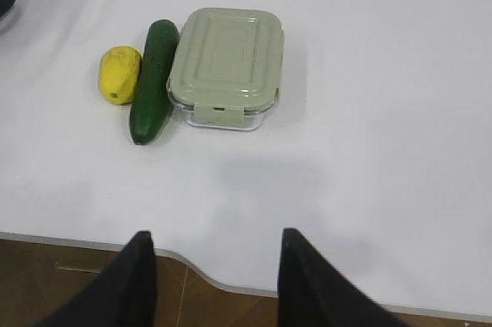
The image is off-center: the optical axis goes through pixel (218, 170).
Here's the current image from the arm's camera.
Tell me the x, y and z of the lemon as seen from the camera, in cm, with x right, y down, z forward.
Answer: (-10.0, -10.7, 43.2)
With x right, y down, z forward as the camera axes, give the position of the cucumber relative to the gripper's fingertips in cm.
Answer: (-6.5, -8.7, 29.4)
